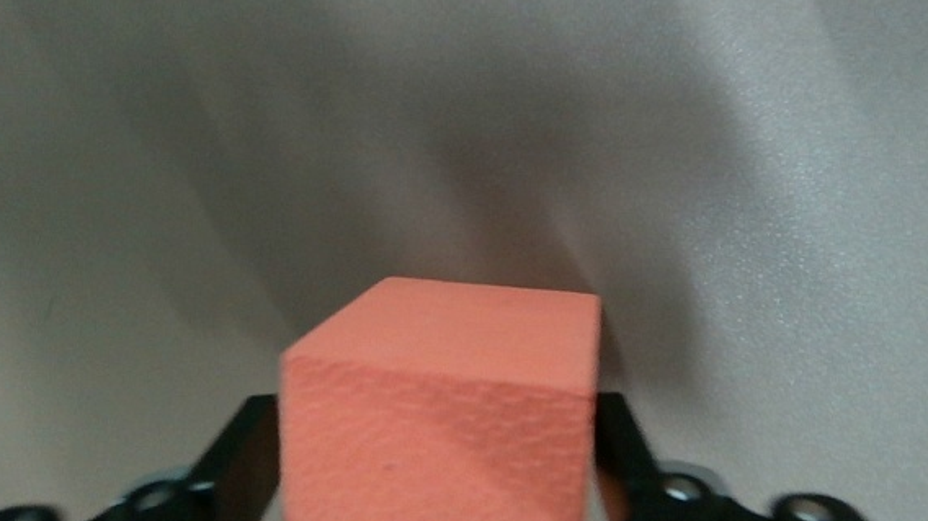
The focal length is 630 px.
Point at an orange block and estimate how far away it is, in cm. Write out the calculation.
Pixel: (437, 404)
Endpoints: (281, 424), (590, 424)
Apparent size = 590 - 281 = 309 px
True size: about 5.7 cm
Distance = focal length * true size / apparent size = 630 * 5.7 / 309 = 11.6 cm
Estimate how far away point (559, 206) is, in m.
0.166
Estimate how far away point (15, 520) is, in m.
0.099
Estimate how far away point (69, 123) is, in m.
0.197
